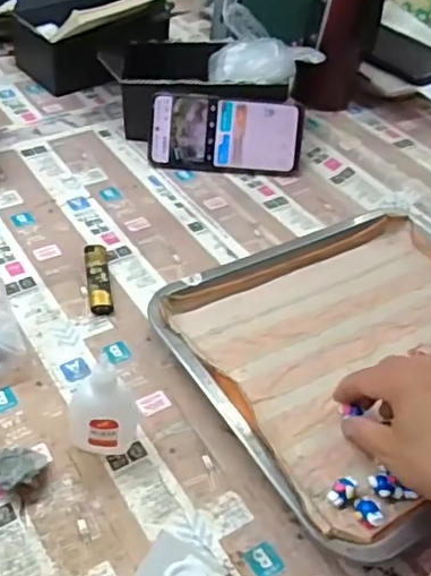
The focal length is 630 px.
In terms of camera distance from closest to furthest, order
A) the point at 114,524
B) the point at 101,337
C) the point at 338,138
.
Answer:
the point at 114,524 → the point at 101,337 → the point at 338,138

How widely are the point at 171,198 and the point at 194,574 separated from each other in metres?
0.384

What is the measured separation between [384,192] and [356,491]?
350mm

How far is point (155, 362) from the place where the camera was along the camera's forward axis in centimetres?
49.1

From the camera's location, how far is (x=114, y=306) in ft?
1.723

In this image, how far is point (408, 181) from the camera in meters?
0.676

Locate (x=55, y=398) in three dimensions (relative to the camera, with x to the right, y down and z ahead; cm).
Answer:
(-11.7, 8.1, 45.4)

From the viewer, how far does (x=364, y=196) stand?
68.4cm

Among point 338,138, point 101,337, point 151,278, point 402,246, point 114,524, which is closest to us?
point 114,524

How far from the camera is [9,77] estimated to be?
2.569 feet

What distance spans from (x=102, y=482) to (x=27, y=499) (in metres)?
0.049

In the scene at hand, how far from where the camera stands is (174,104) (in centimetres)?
66.8

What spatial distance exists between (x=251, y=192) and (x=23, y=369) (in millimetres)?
315

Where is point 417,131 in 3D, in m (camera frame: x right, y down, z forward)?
(0.231, -0.179, 0.749)

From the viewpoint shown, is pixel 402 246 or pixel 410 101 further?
pixel 410 101

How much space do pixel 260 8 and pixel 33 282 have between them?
0.425 meters

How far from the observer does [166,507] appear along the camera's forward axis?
0.405 metres

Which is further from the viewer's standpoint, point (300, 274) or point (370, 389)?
point (300, 274)

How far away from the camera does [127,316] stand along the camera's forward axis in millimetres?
519

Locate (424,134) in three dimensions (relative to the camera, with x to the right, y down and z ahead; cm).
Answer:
(23.9, -17.7, 75.0)

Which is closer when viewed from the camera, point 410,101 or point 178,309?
point 178,309

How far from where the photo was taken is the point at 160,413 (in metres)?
0.458

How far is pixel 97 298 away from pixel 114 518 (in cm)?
18.7
